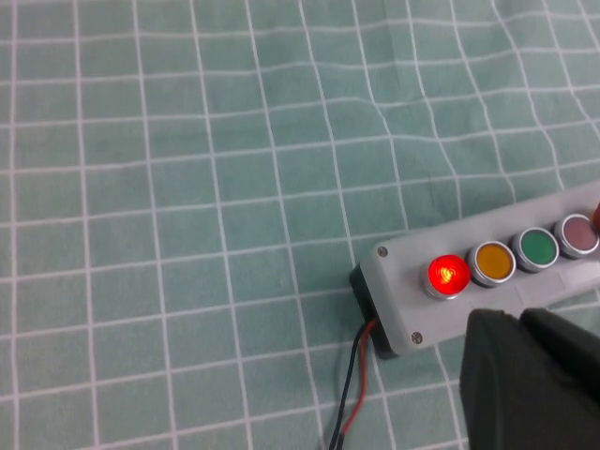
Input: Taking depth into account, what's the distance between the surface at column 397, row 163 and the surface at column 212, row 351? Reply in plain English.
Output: The vector from the surface at column 397, row 163 to the surface at column 212, row 351 has a length of 0.209 metres.
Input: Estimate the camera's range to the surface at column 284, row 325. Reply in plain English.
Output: Along the camera's viewing axis, the surface at column 284, row 325 is 0.405 metres out.
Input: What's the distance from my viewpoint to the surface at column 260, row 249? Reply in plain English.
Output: Relative to the camera, the surface at column 260, row 249 sits at a depth of 0.422 metres.
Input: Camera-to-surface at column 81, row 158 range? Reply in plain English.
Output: The distance from the camera to the surface at column 81, row 158 is 0.428 metres.
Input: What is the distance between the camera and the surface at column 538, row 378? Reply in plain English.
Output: In camera coordinates, the surface at column 538, row 378 has a depth of 0.087 metres.
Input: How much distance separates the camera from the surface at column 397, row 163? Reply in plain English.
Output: The distance from the camera to the surface at column 397, row 163 is 0.461 metres.
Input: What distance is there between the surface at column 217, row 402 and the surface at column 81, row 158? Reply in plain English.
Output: The surface at column 217, row 402 and the surface at column 81, row 158 sit about 0.206 metres from each other.
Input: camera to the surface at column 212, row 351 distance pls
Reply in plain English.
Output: Looking through the camera, the surface at column 212, row 351 is about 0.392 metres away.
